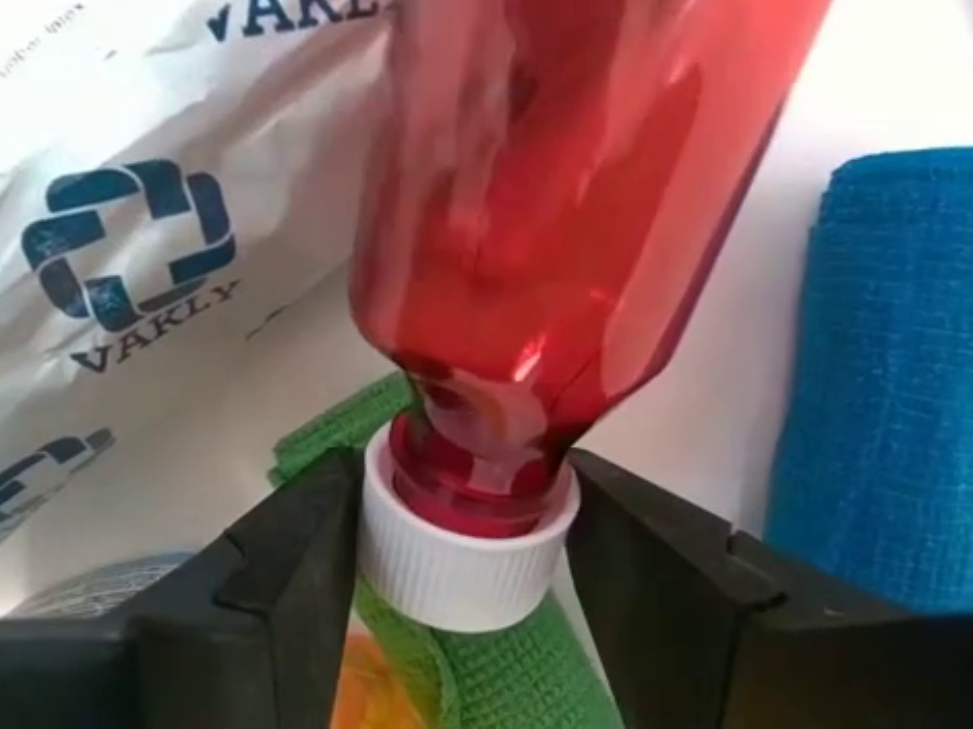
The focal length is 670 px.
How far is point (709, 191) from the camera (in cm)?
6.5
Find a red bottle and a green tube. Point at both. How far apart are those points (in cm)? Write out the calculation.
Red bottle: pixel (578, 212), depth: about 6.3 cm
Green tube: pixel (441, 647), depth: about 11.3 cm
Offset across the image: about 6.4 cm
Depth offset = 11.3 - 6.3 = 5.0 cm
Straight-line distance = sqrt(offset across the image^2 + depth offset^2) = sqrt(6.4^2 + 5.0^2) = 8.1 cm
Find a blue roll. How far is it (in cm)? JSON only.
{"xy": [909, 377], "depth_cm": 11.5}
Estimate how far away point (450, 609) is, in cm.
8.5
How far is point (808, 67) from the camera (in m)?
0.130
